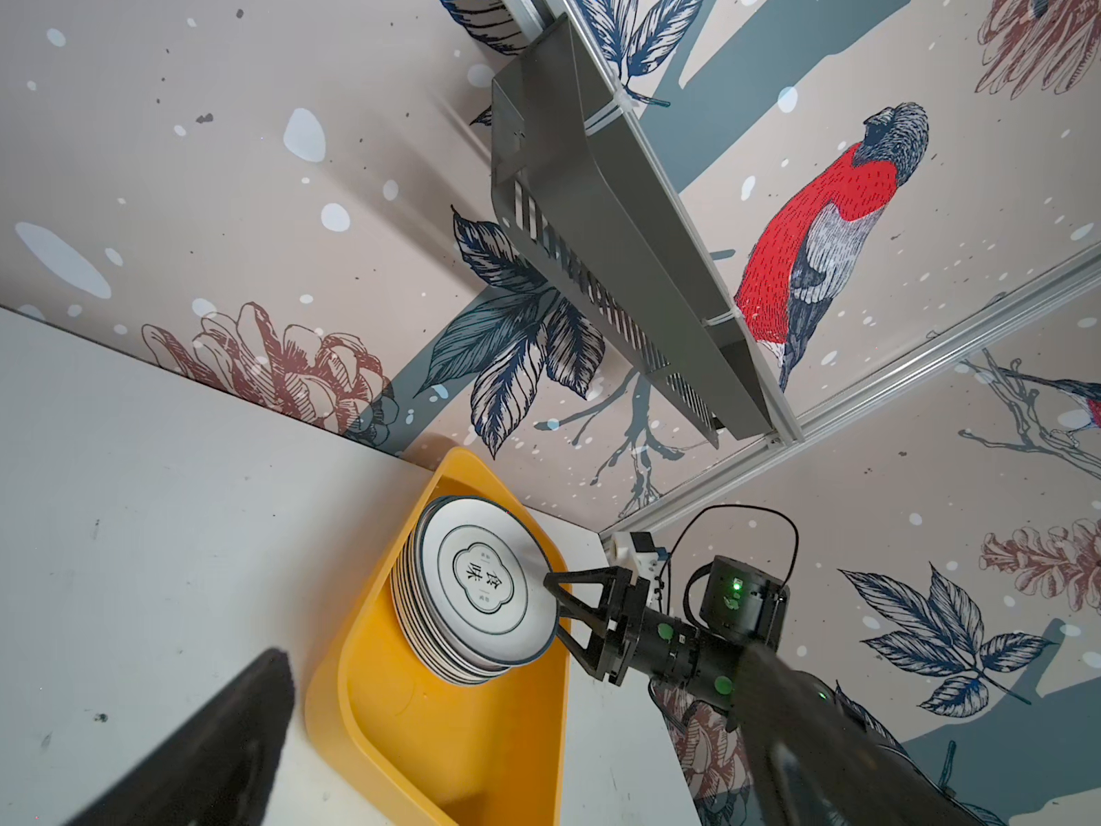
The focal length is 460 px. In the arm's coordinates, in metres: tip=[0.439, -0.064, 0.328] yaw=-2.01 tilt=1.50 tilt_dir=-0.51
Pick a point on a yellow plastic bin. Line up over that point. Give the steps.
Yellow plastic bin: pixel (448, 752)
Going straight down, the gripper lands: below the image
Offset right in the image ≈ 0.253 m
Offset up in the image ≈ 0.151 m
Image right, in the arm's axes = (cos(yaw), sin(yaw)) = (cos(-2.01), sin(-2.01)) = (-0.425, -0.905)
Image up, in the arm's axes = (-sin(yaw), cos(yaw)) = (0.905, -0.425)
Move = offset right · image right + offset up · image up = 0.253 · (-0.425, -0.905) + 0.151 · (0.905, -0.425) = (0.029, -0.293) m
New position = tip + move = (0.439, -0.064) + (0.029, -0.293) = (0.468, -0.357) m
Length of the move = √(0.029² + (-0.293)²) = 0.294 m
Already lined up (within 0.02 m)? 0.294 ≥ 0.02, so no
